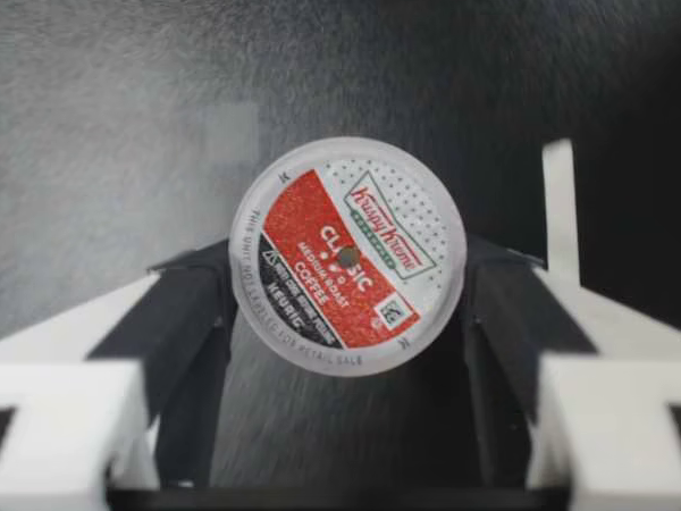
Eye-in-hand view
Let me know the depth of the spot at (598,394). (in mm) 65
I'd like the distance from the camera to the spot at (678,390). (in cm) 7
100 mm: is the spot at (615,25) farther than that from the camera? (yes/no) Yes
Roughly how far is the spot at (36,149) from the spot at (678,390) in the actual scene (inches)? 10
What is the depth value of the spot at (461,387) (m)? 0.23
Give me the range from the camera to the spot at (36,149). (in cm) 26
